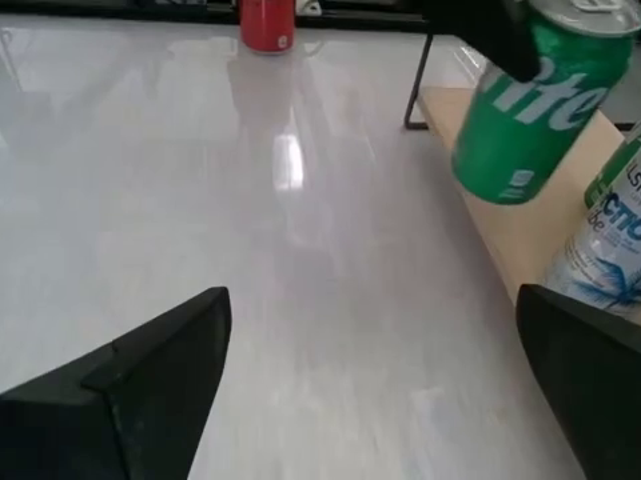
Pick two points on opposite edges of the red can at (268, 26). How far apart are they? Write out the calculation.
Actual span ~ 6.5 cm
Endpoints: (241, 26), (294, 26)
Apparent span = 294 - 241 = 53 px
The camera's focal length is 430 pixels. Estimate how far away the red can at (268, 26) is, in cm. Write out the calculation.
Depth = focal length * actual span / apparent span = 430 * 6.5 / 53 = 52.7 cm
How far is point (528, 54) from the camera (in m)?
0.205
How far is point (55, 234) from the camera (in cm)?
32.6
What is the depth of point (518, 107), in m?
0.228
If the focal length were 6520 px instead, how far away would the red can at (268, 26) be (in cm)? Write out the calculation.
Depth = focal length * actual span / apparent span = 6520 * 6.5 / 53 = 799.6 cm
